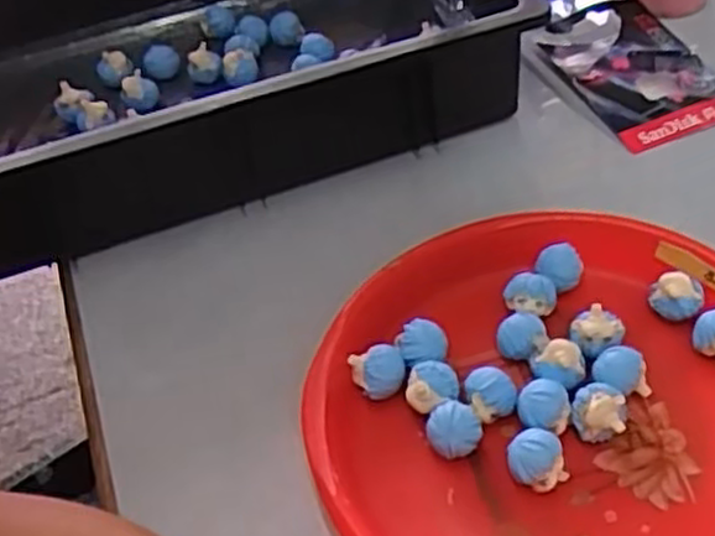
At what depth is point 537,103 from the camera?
78.4cm

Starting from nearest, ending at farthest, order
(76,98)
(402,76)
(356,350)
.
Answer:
(356,350), (402,76), (76,98)

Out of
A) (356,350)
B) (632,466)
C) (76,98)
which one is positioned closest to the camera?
(632,466)

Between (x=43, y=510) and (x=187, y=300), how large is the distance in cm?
21.2

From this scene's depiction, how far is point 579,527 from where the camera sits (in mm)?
415

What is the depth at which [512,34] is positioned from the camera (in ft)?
1.843

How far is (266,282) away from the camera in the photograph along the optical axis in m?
0.585

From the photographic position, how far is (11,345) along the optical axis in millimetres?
1566

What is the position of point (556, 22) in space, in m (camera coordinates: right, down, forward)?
(0.157, -0.193, 0.679)

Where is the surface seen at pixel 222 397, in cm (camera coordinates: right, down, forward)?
(-7.6, 7.3, 51.6)

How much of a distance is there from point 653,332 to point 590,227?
7.1cm

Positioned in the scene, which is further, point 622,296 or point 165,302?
point 165,302

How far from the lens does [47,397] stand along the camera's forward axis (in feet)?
4.831

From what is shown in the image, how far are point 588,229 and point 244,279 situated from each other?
0.225m

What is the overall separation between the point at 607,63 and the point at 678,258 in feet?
0.686

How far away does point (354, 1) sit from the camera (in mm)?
800

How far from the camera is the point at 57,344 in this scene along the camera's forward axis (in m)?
1.552

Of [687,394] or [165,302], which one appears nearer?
[687,394]

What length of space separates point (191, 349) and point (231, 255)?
7.6 centimetres

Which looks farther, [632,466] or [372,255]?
[372,255]

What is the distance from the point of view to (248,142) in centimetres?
57.0

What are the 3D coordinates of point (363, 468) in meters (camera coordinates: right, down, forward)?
(0.004, 0.103, 0.460)

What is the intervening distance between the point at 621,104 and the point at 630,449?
28.9 cm
